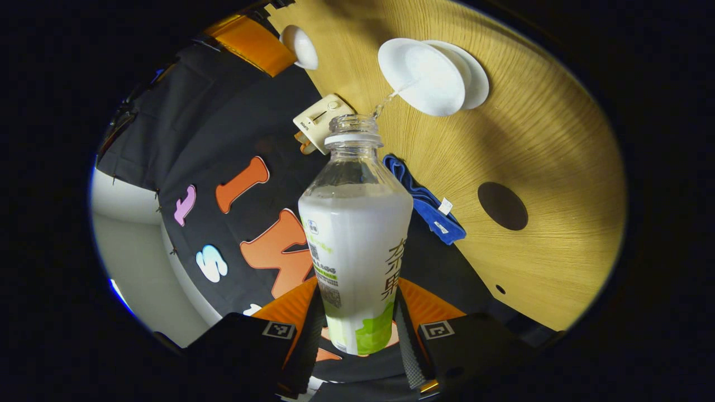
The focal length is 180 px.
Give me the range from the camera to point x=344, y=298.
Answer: 8.8 centimeters
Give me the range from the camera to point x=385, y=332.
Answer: 10.4 centimeters
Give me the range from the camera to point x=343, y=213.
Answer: 7.0 centimeters
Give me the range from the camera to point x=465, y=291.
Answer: 48.8 centimeters
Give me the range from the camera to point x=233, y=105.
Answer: 45.3 centimeters
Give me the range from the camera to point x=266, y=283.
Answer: 56.7 centimeters
